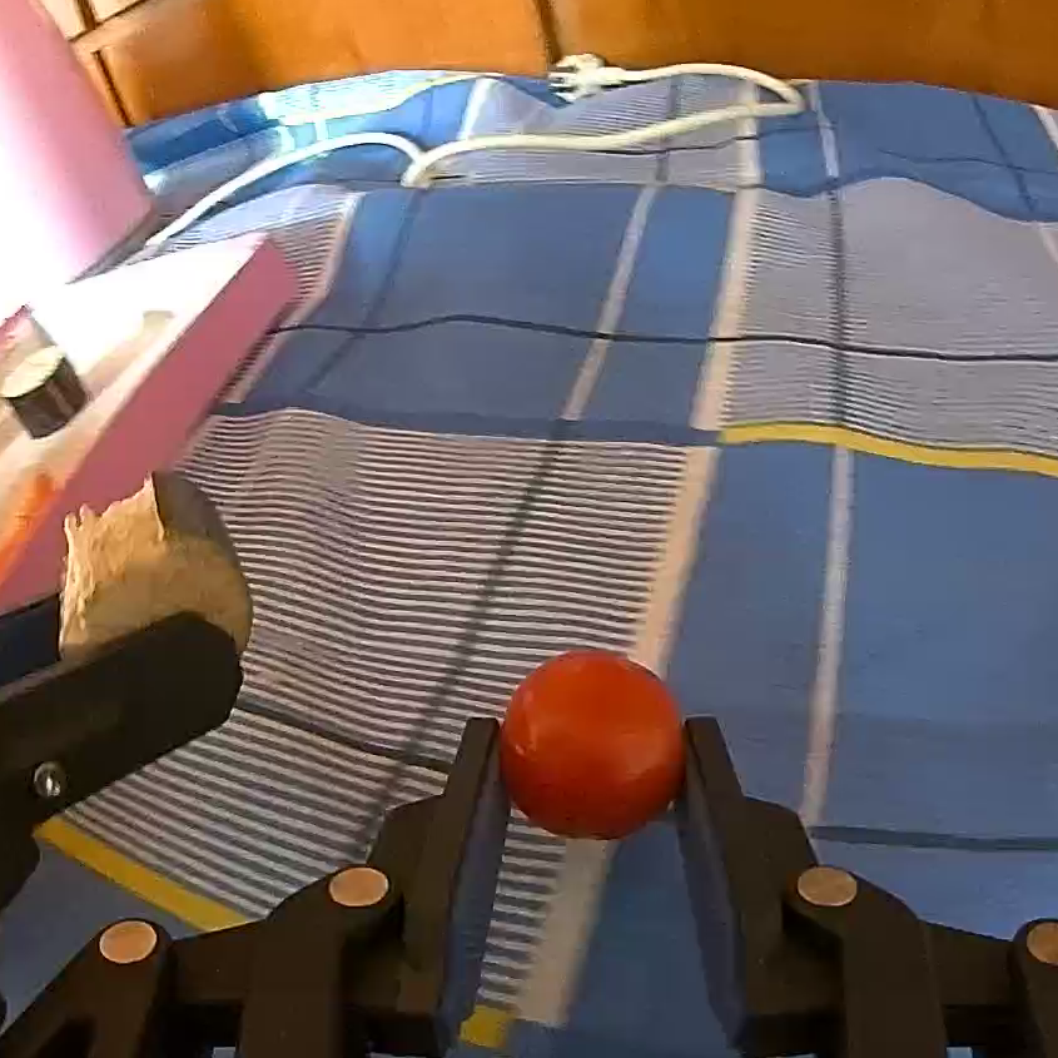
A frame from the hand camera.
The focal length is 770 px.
Query: How wide is the red tomato located at (589, 730) where the fingers would close on it? No need to be exact.
Result: 3 cm
Query: What's the z-distance of the pink kettle located at (18, 170) from the camera? No need to be exact.
Result: 31 cm
